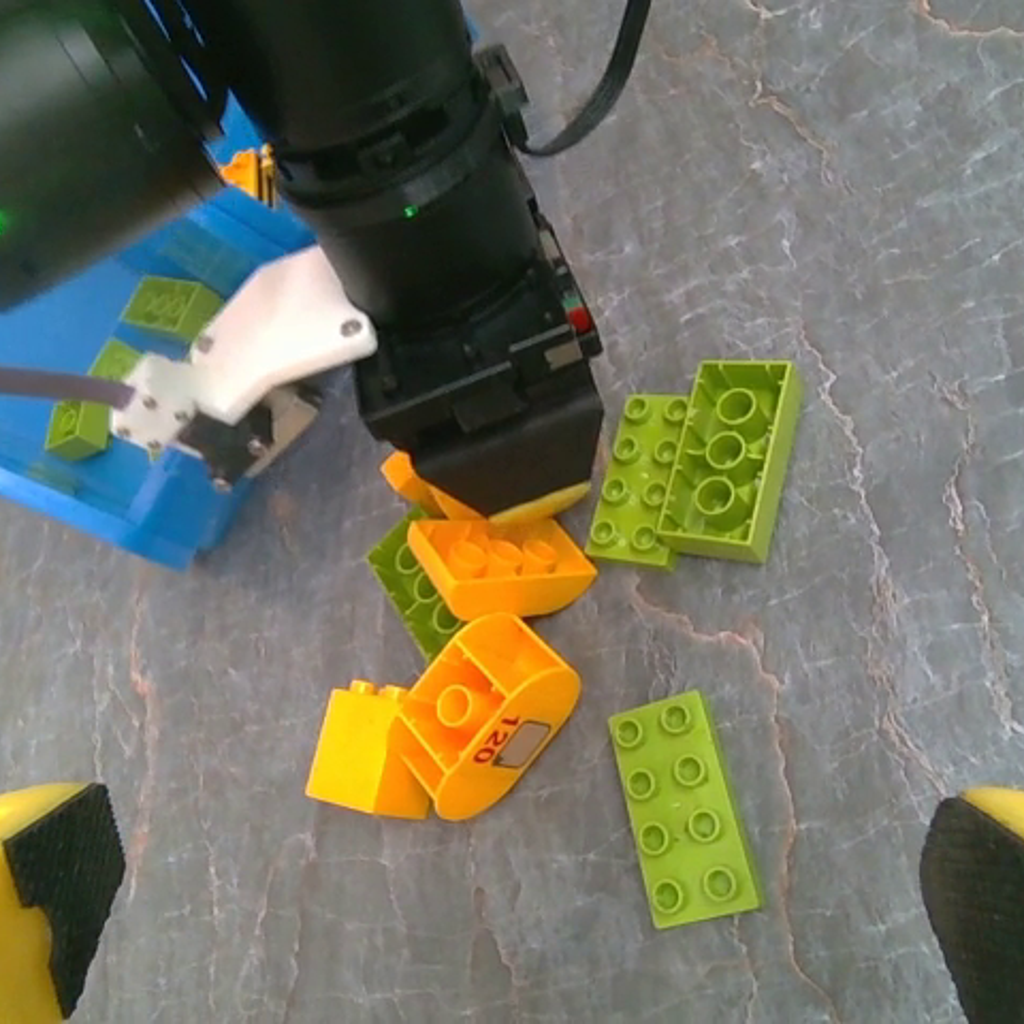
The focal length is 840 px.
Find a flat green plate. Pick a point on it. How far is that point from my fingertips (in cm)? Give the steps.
Where the fingertips would meet: at (522, 824), depth ≈ 9.4 cm
Flat green plate: at (690, 811), depth ≈ 24.9 cm
Forward = object depth − fingertip depth = 24.9 − 9.4 = 15.5 cm
Right of the fingertips ≈ 5.2 cm
Down from the fingertips ≈ 5.4 cm
Distance = √(forward² + right² + down²) = √(15.5² + 5.2² + 5.4²) = 17.2 cm
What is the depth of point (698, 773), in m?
0.25
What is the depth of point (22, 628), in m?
0.48
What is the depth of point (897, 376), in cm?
27.4
